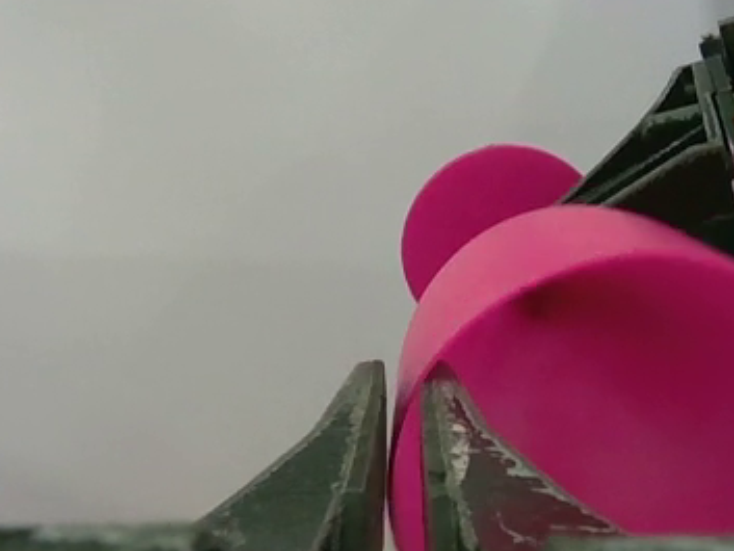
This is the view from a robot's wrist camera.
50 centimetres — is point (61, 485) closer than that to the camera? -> no
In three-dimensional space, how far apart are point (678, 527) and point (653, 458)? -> approx. 1.7 centimetres
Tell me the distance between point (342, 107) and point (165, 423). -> approx. 29.8 centimetres
